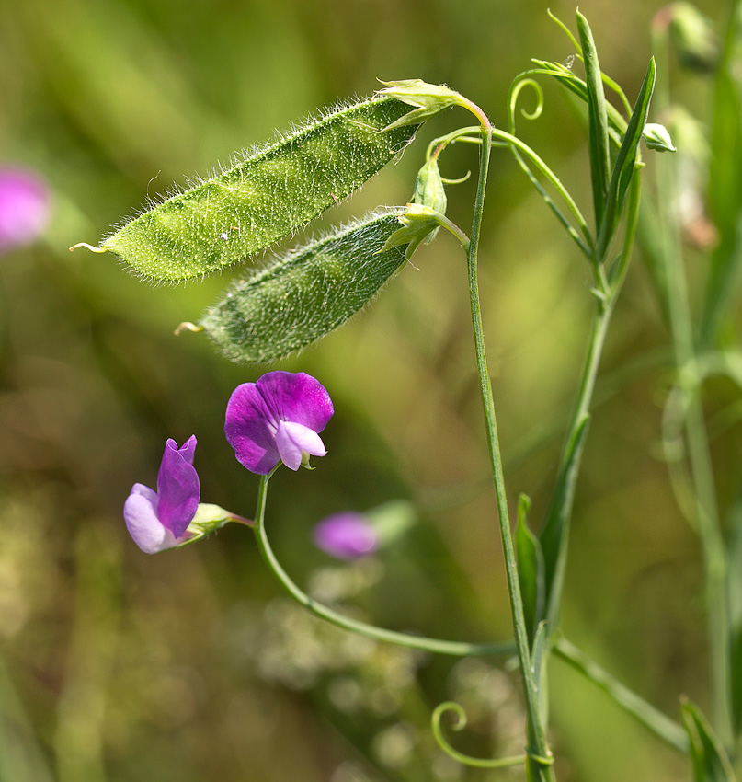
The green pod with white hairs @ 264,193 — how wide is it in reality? 1.0 centimetres
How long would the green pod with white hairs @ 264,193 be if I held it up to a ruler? 3.4 centimetres
